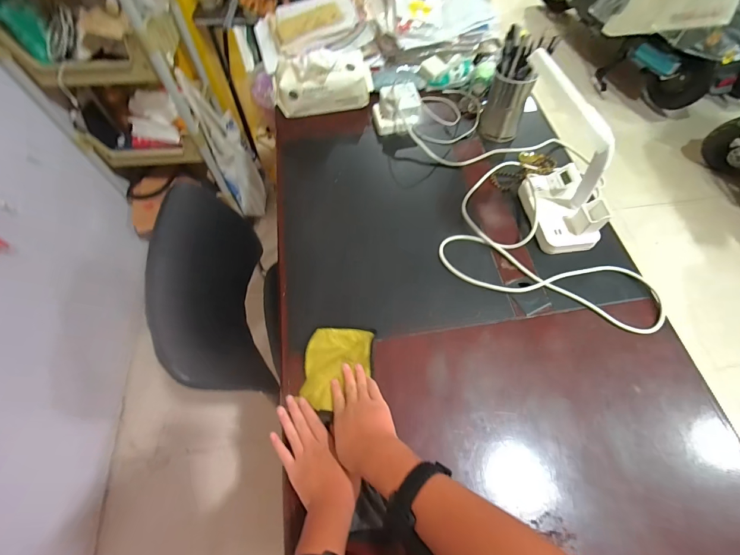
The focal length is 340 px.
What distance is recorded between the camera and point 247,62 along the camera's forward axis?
176.5cm

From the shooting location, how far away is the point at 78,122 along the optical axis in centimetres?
111.2

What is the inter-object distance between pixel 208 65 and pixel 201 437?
1.36m

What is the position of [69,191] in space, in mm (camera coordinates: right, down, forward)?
(-983, -281, 1107)

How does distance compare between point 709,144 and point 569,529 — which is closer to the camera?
point 569,529

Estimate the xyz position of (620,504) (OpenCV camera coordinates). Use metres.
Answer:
(0.356, 0.323, 0.481)

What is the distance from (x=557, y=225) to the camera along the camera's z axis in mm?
664

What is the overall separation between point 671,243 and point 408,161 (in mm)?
1400

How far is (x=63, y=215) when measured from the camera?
108.3 centimetres

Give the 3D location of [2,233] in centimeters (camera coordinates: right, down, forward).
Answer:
(-96.8, -11.5, 89.1)

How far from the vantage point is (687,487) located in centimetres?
48.4

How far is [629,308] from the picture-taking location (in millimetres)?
604

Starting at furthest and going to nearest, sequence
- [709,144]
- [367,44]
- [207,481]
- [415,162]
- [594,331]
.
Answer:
[709,144] > [207,481] > [367,44] > [415,162] > [594,331]

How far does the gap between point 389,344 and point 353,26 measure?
0.83m

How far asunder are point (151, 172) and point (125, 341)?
26.52 inches

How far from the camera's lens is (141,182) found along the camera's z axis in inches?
53.13

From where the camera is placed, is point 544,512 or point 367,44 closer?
point 544,512

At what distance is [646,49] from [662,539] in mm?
2433

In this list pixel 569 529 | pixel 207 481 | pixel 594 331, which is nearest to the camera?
pixel 569 529

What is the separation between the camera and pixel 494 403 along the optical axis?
544 millimetres

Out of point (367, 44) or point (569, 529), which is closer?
point (569, 529)

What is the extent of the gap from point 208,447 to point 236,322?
0.72m

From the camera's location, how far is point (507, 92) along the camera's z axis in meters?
0.76
